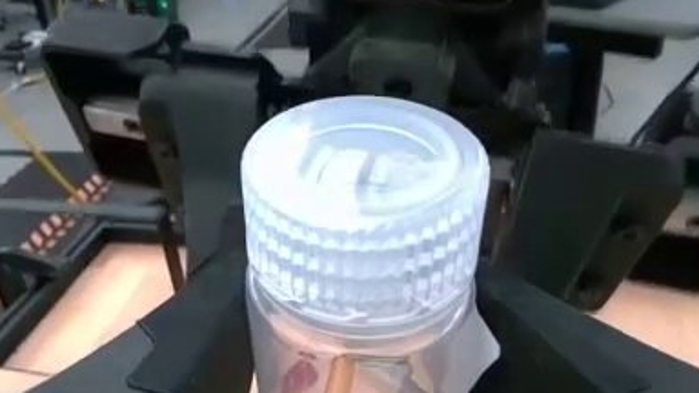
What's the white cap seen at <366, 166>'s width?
approximately 31 mm

